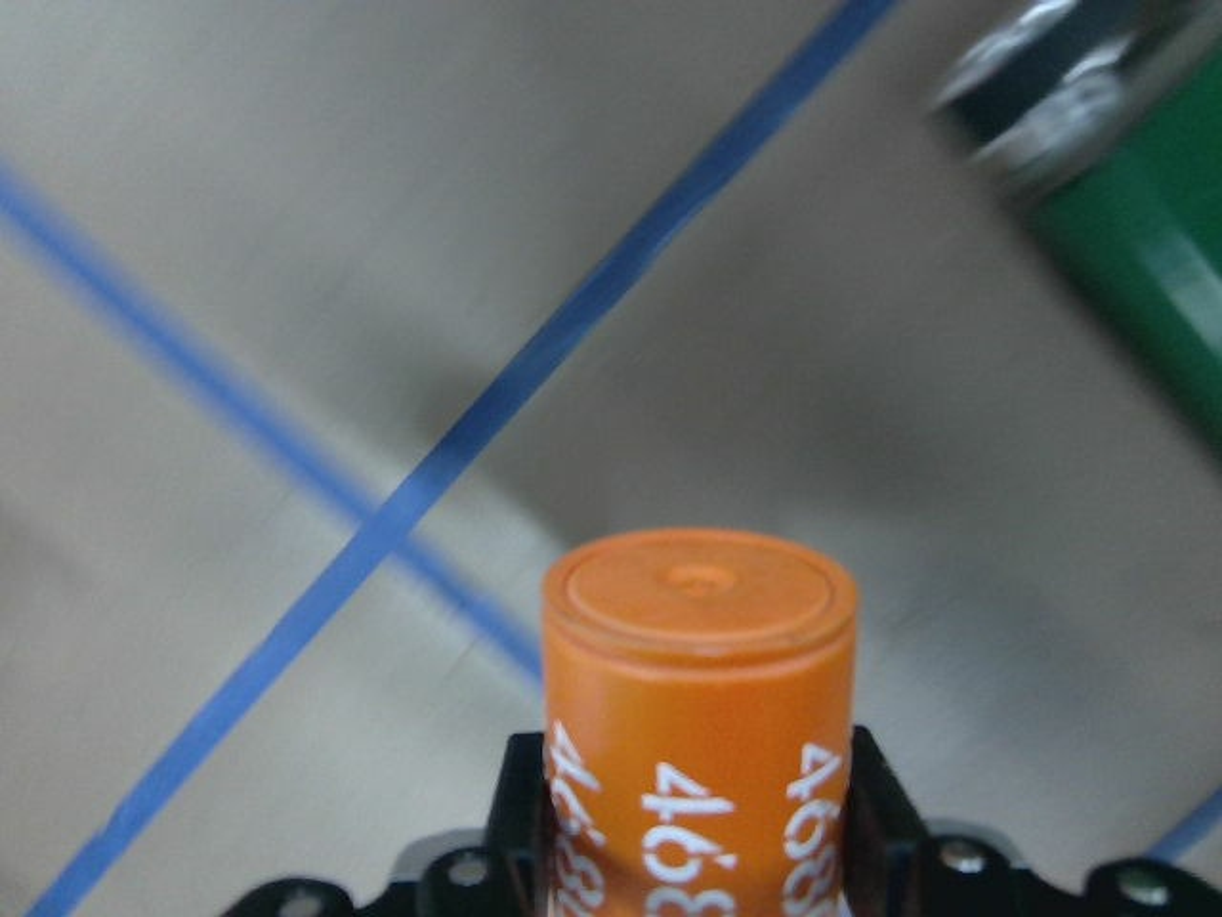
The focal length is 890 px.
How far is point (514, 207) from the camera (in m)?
0.212
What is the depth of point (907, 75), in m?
0.208
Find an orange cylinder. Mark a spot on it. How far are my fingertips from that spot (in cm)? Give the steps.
Where the fingertips would meet: at (684, 779), depth ≈ 16.0 cm
Orange cylinder: at (697, 644), depth ≈ 12.1 cm
Ahead = object depth - fingertip depth = 12.1 - 16.0 = -3.9 cm
Right of the fingertips ≈ -0.1 cm
Down from the fingertips ≈ -3.3 cm
Straight-line distance = sqrt(ahead^2 + right^2 + down^2) = sqrt((-3.9)^2 + (-0.1)^2 + (-3.3)^2) = 5.1 cm
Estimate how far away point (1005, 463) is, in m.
0.230
